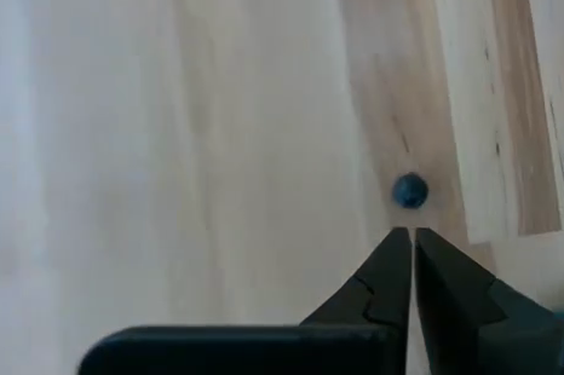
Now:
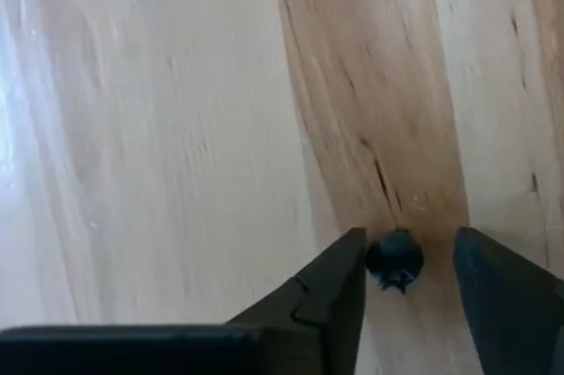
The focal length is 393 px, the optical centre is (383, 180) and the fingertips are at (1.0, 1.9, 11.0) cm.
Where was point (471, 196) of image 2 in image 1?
[460, 155]
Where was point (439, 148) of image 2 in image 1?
[441, 125]
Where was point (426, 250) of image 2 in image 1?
[430, 186]
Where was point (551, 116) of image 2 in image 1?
[507, 106]
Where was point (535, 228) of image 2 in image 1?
[498, 177]
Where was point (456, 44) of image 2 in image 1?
[452, 63]
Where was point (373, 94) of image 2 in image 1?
[401, 89]
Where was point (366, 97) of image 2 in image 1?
[396, 91]
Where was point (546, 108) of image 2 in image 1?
[504, 101]
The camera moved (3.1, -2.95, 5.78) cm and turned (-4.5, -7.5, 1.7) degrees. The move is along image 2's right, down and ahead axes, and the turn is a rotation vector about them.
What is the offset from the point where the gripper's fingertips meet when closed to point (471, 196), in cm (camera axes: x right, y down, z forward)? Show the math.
Match in image 1: (460, 155)
Lens distortion: small
Corrected for the turn = (460, 155) rotated by (4.5, 7.5, -1.7) degrees = (515, 119)
Parallax in y = 119 - 196 = -77 px
Pixels from centre = 119 - 180 = -61 px
Depth = (focal length * move down - pixels from centre * move ahead) / parallax = (393 * (-2.95) - (-61) * 5.78) / (-77) = (-1159.35 - (-352.58)) / (-77) = -806.77 / (-77) = 10.5 cm
Right of the camera = (x - centre x) * depth / focal length = (471 - 383) * 10.5 / 393 = 2.4 cm
Down from the camera = (y - centre y) * depth / focal length = (196 - 180) * 10.5 / 393 = 0.4 cm
Offset = (right, down, depth) - fingertips = (2.4, 0.4, 10.5) - (1.0, 1.9, 11.0) = (1.4, -1.5, -0.5) cm
Between the fingers? maybe
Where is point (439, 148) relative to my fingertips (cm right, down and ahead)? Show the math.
Match in image 1: (441, 125)
Lens distortion: small
Corrected for the turn = (441, 125) rotated by (4.5, 7.5, -1.7) degrees = (494, 88)
Parallax in y = 88 - 148 = -60 px
Pixels from centre = 88 - 180 = -92 px
Depth = (focal length * move down - pixels from centre * move ahead) / parallax = (393 * (-2.95) - (-92) * 5.78) / (-60) = (-1159.35 - (-531.76)) / (-60) = -627.59 / (-60) = 10.5 cm
Right of the camera = (x - centre x) * depth / focal length = (439 - 383) * 10.5 / 393 = 1.5 cm
Down from the camera = (y - centre y) * depth / focal length = (148 - 180) * 10.5 / 393 = -0.9 cm
Offset = (right, down, depth) - fingertips = (1.5, -0.9, 10.5) - (1.0, 1.9, 11.0) = (0.5, -2.8, -0.5) cm
Between the fingers? no
